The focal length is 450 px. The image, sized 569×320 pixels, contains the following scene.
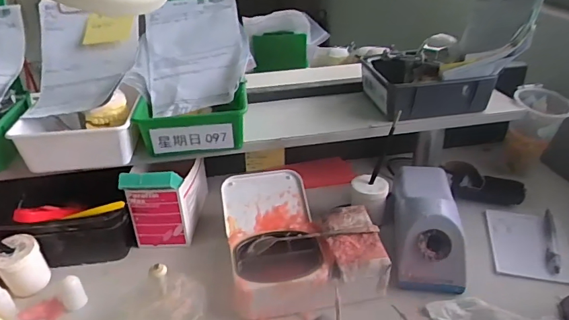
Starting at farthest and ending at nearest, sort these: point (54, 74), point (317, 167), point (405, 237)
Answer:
point (317, 167) > point (54, 74) > point (405, 237)

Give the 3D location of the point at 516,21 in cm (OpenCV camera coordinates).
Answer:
(30.6, -18.2, 58.8)

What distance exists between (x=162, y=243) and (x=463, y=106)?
0.495 meters

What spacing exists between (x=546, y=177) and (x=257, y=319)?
46.9 centimetres

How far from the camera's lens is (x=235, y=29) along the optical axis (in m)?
0.663

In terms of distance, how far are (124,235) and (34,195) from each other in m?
0.172

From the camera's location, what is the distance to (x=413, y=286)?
1.838 ft

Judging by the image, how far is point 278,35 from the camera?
0.969 meters

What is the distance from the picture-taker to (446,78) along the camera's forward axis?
619mm

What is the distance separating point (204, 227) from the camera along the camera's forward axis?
2.338 ft

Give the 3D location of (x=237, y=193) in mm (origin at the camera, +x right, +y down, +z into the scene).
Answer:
(-71, 51, 669)

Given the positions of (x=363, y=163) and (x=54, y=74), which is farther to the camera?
(x=363, y=163)

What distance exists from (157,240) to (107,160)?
144 millimetres

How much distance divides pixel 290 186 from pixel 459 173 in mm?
286

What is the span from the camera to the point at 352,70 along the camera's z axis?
0.820 m

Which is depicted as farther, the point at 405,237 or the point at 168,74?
the point at 168,74

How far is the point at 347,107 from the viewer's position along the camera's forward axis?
0.750m

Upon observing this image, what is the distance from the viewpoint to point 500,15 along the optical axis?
2.049 feet

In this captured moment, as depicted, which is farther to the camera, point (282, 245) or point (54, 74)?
point (54, 74)

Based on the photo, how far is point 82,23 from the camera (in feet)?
2.174

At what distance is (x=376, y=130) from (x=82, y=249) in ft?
1.498

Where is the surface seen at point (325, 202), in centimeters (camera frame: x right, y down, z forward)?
(6.6, 6.8, 70.7)

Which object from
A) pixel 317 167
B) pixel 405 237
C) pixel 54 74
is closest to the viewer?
pixel 405 237
